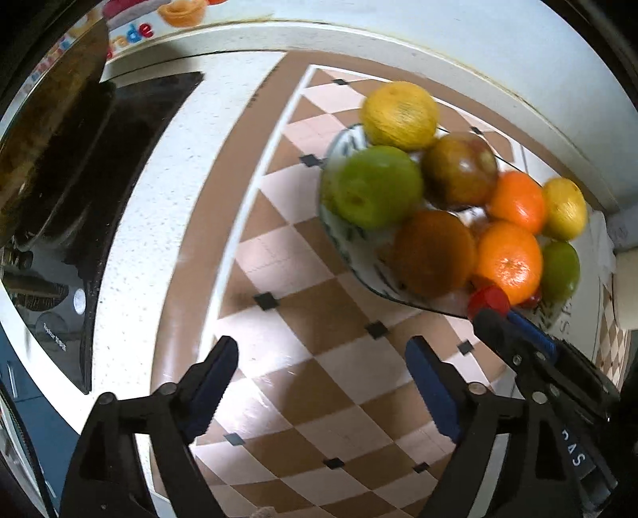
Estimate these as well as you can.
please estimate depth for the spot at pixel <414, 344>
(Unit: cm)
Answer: Estimated at 10.5 cm.
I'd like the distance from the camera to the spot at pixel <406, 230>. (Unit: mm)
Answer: It's about 133 mm away.
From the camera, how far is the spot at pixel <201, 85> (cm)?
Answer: Its depth is about 20.3 cm.
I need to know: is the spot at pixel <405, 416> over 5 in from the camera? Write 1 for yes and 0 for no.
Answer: 1
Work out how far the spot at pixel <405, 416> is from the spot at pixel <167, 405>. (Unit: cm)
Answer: I get 17.1 cm.
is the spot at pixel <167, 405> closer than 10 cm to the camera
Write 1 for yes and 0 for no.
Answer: 1
